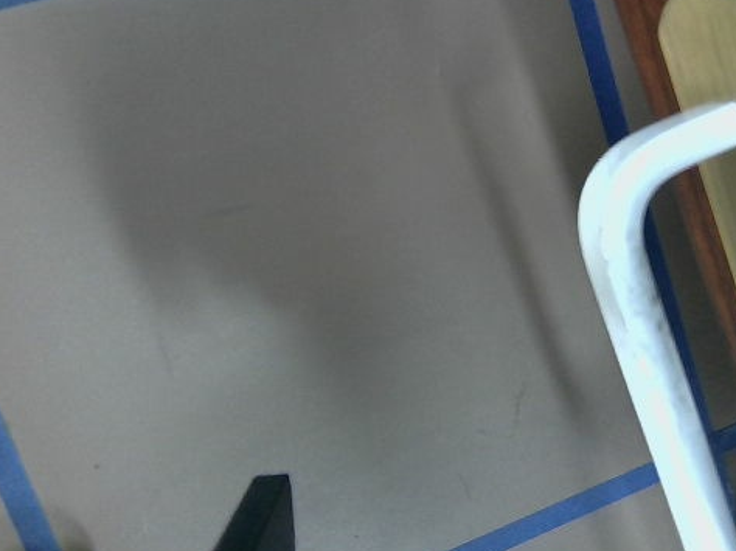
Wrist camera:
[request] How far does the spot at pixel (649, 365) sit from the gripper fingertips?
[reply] I'd put it at 5.6 centimetres.
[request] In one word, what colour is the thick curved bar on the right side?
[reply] White
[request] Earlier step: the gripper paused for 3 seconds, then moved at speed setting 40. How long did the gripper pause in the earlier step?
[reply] 3 seconds
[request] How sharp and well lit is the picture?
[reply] It is somewhat soft and dimly lit, with blurry shadows across the surface.
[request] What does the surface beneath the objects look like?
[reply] plain grey with blue lines
